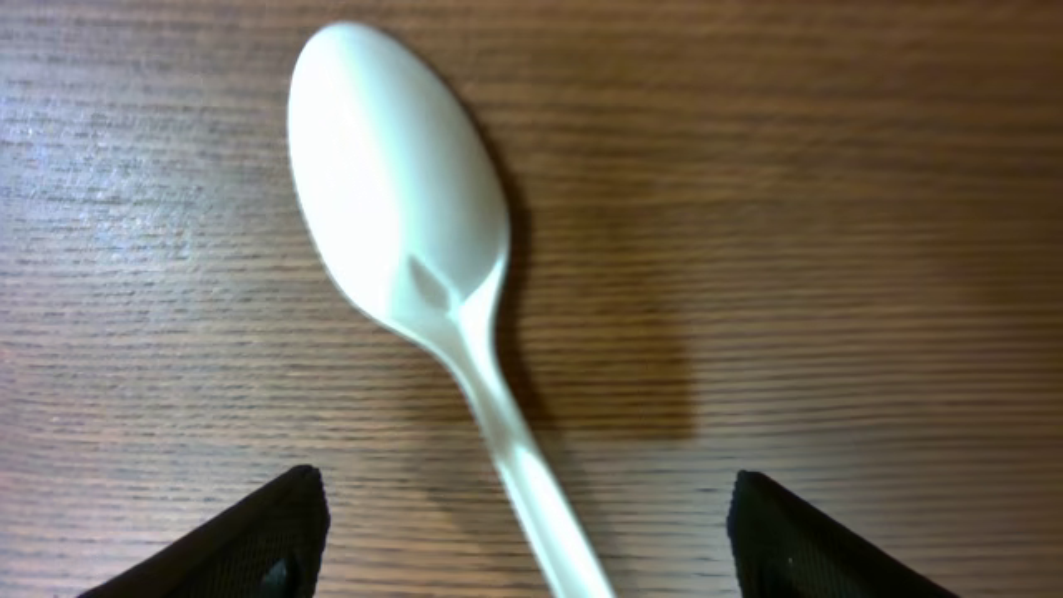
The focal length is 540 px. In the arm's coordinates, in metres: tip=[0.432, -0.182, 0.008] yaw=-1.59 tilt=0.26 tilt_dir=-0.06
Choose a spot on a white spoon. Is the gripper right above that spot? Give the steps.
White spoon: pixel (396, 181)
Where the gripper would land: (525, 454)
Gap right in the picture ≈ -0.023 m
Gap up in the picture ≈ 0.055 m
Picture right, in the arm's axes = (cos(yaw), sin(yaw)) = (cos(-1.59), sin(-1.59)) = (-0.019, -1.000)
Picture up, in the arm's axes = (-sin(yaw), cos(yaw)) = (1.000, -0.019)
Move = gap right · picture right + gap up · picture up = -0.023 · (-0.019, -1.000) + 0.055 · (1.000, -0.019) = (0.055, 0.022) m
Target = tip + move = (0.432, -0.182) + (0.055, 0.022) = (0.487, -0.160) m
Distance to move = √(0.055² + 0.022²) = 0.059 m
Lined up (within 0.02 m)? 0.059 ≥ 0.02, so no
